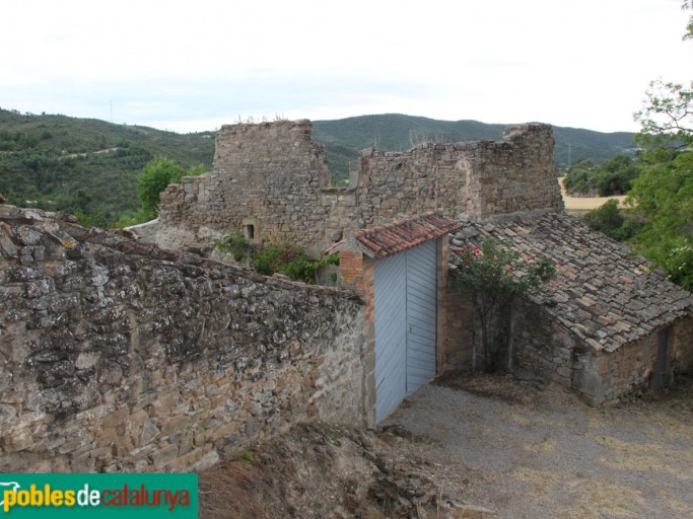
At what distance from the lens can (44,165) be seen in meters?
25.7

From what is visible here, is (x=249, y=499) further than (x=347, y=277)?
No

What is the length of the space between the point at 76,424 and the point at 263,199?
1009cm

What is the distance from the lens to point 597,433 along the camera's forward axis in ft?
26.8

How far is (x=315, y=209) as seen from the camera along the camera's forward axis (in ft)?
43.1

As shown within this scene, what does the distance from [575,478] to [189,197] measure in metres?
11.0

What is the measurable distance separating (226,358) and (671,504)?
488 cm

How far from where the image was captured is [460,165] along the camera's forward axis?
11.4 m

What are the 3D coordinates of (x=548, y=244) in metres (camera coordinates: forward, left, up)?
(11.69, -3.98, 0.29)

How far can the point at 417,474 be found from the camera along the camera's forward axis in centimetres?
623

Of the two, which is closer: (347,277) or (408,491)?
(408,491)

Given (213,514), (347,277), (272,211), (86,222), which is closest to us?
(213,514)

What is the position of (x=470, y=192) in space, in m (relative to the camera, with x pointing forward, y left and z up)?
(11.35, -2.36, 1.29)

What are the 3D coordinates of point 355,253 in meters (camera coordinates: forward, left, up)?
(7.15, -0.11, 0.07)

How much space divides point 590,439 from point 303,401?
4221 mm

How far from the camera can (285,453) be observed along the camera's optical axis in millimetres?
5486

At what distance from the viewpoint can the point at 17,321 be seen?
3545mm

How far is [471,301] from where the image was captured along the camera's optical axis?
9.92m

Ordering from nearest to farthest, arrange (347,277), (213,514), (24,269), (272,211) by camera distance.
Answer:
1. (24,269)
2. (213,514)
3. (347,277)
4. (272,211)

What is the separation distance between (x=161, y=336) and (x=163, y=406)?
557mm

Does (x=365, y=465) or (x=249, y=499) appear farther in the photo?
(x=365, y=465)

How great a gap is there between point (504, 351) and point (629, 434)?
7.40 feet

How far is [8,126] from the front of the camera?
31.6 metres
